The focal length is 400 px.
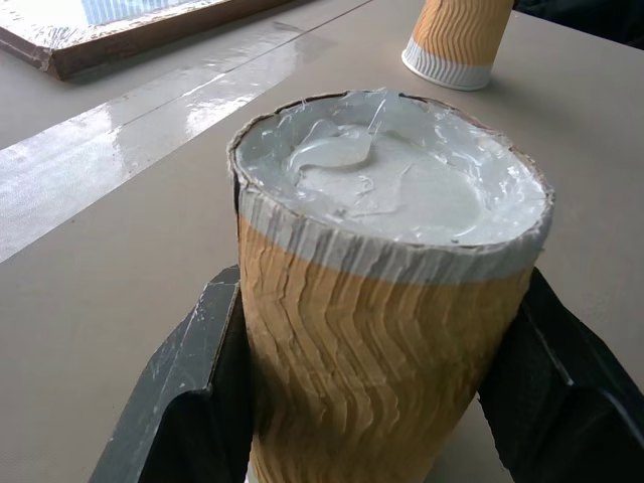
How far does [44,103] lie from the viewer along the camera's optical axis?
0.213 meters

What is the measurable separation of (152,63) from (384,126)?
0.237 meters

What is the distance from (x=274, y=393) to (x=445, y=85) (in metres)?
0.286

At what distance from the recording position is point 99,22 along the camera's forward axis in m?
0.257

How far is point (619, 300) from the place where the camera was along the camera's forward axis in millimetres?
167

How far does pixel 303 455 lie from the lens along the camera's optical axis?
71 mm

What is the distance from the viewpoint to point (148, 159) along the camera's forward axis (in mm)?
192

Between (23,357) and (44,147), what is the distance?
0.381 ft

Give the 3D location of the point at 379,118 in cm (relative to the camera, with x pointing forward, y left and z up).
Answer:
(8.4, -1.2, 2.7)

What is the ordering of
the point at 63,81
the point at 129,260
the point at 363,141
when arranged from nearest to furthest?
the point at 363,141, the point at 129,260, the point at 63,81

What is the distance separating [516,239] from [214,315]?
51 mm

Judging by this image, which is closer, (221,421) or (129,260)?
(221,421)

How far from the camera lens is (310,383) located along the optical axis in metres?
0.063

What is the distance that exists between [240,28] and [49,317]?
280 millimetres

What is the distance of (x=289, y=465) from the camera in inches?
2.93

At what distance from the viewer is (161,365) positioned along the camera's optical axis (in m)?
0.062

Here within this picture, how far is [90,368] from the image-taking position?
117mm

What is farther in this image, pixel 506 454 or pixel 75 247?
pixel 75 247

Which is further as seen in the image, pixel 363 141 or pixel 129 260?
pixel 129 260

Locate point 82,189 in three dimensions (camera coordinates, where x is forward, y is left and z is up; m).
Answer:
(0.171, 0.106, 0.024)

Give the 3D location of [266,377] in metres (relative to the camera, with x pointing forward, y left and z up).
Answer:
(0.068, 0.010, -0.023)

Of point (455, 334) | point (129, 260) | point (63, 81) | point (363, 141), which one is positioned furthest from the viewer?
point (63, 81)
